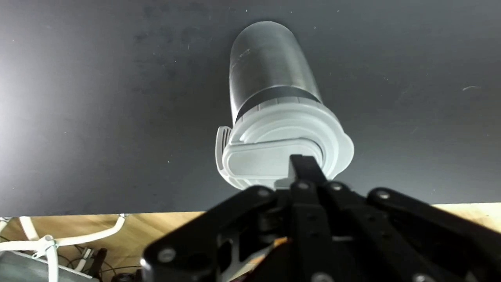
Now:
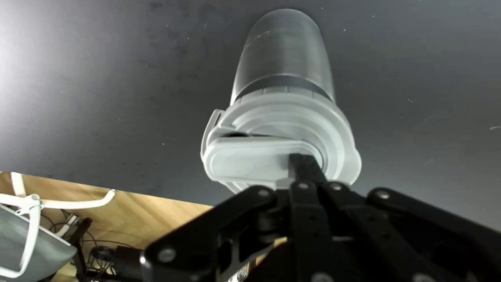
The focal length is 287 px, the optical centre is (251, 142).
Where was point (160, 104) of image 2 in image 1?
[159, 126]
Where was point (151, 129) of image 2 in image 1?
[155, 150]
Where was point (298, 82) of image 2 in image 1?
[286, 91]
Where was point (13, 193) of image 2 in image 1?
[26, 238]
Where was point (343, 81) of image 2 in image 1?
[322, 73]
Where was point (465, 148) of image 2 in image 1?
[445, 112]
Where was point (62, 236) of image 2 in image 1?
[81, 271]
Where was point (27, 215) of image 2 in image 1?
[44, 257]
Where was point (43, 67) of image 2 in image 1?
[44, 113]
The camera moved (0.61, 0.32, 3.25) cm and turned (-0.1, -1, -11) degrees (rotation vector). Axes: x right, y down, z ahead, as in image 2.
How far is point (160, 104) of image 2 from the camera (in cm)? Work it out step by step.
In image 1: (159, 126)
Lens distortion: small
Corrected for the turn = (159, 126) rotated by (0.1, 1, 11) degrees = (169, 109)
Parallax in x = 169 − 160 = 9 px, too small to triangulate
Estimated depth ≈ 44.1 cm
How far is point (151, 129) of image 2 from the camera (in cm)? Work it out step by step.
In image 1: (155, 150)
Lens distortion: small
Corrected for the turn = (155, 150) rotated by (0.1, 1, 11) degrees = (161, 132)
Parallax in x = 161 − 151 = 10 px
Pixels from centre = 161 − 251 = -90 px
Depth = (focal length × move right − pixels from centre × move ahead) ÷ parallax = (287 × 0.61 − (-90) × 3.25) ÷ 10 = (175.07 − (-292.5)) ÷ 10 = 467.57 ÷ 10 = 46.8 cm
